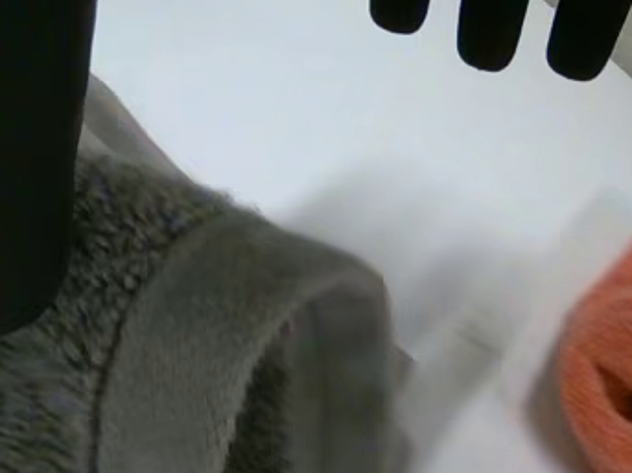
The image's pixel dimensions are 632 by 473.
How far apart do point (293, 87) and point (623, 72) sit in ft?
1.181

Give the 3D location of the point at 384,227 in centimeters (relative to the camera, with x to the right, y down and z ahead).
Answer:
(2.7, -0.3, 28.2)

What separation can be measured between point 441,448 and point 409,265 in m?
0.075

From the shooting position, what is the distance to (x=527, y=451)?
24.0cm

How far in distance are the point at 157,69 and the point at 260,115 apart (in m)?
0.042

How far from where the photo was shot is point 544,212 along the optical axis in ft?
1.142

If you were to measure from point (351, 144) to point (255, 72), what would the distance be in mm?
50

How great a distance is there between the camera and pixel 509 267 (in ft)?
0.995

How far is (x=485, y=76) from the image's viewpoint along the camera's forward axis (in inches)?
16.47

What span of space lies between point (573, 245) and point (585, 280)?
22 millimetres

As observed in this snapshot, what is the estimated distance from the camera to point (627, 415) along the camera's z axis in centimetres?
21.7

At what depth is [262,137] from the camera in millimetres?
283

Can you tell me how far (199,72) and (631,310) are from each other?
18.3 centimetres

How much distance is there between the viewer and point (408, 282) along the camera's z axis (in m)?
0.267

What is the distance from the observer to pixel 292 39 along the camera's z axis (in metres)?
0.339

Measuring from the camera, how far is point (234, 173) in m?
0.263

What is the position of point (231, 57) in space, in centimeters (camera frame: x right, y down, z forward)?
(-3.4, -7.4, 30.8)

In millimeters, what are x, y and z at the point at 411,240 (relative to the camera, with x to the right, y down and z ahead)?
(38, 2, 285)
